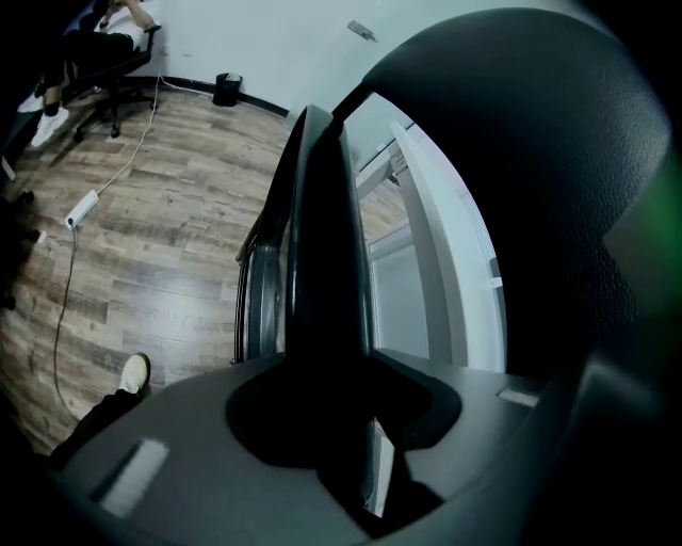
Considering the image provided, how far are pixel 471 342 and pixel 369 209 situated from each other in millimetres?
1465

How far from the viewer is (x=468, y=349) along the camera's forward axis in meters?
0.165

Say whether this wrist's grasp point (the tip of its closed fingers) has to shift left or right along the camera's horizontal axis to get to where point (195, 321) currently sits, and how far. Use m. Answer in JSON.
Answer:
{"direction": "left", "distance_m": 0.612}

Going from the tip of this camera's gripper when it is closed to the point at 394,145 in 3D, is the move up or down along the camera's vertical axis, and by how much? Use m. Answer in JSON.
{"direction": "up", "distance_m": 0.393}

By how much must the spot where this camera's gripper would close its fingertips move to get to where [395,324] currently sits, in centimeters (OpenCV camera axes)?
(33.8, 27.6, 82.0)

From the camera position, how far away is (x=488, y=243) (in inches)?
22.15

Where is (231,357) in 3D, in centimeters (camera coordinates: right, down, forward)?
(-46.7, 37.6, 57.3)

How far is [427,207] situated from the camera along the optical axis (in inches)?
9.71

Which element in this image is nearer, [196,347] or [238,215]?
[196,347]

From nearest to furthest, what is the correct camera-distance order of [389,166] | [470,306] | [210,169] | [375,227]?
1. [470,306]
2. [389,166]
3. [210,169]
4. [375,227]

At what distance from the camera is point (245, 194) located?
2.625 feet

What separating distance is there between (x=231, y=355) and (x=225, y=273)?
0.370m

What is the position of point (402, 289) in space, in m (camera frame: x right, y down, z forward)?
(0.379, 0.111, 0.933)

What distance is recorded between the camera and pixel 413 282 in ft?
2.853

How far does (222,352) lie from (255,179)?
967mm

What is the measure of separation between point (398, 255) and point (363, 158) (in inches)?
44.73

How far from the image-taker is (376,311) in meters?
1.081

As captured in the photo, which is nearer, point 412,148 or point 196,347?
point 412,148

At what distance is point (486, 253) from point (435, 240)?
0.597 metres

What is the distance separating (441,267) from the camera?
0.705 ft

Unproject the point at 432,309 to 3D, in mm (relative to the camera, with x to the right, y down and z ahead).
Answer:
(144, 60, 226)

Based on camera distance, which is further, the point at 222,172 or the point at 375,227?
the point at 375,227

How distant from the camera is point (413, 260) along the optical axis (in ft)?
2.900

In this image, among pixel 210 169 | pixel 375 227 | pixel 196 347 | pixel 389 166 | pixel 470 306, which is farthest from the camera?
pixel 375 227

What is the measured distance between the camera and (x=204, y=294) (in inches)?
22.67

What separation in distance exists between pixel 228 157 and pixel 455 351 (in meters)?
1.335

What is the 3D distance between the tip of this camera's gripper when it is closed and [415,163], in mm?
351
